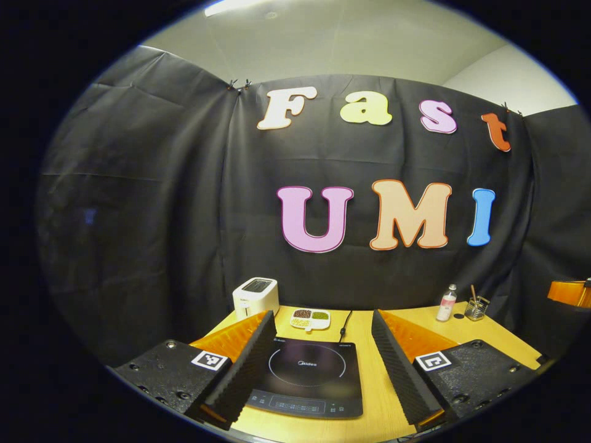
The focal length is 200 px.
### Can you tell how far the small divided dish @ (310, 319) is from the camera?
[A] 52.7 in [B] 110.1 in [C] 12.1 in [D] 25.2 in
D

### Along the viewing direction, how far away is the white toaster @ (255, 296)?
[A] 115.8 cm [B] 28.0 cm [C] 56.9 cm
C

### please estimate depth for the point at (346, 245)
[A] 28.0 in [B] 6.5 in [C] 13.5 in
A

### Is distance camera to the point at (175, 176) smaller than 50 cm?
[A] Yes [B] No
B

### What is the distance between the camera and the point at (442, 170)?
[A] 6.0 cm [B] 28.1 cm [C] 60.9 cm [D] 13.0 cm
C

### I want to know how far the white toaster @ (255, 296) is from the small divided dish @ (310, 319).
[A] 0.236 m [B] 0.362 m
A

